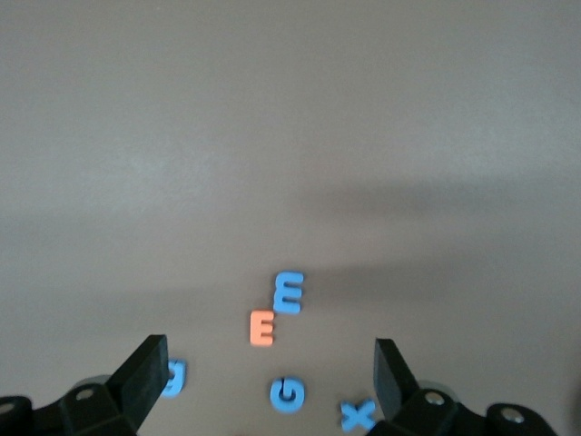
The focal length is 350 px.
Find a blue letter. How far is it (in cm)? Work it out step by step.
Pixel: (283, 291)
Edges: (286, 313), (290, 272)
Apparent size = √((290 - 286)² + (313 - 272)²) = 41 px
Real size ≈ 3.8 cm
Distance = focal length × real size / apparent size = 350 × 3.8 / 41 = 32.4 cm
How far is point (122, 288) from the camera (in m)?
0.321
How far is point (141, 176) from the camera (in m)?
0.310
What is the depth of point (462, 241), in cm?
32.1
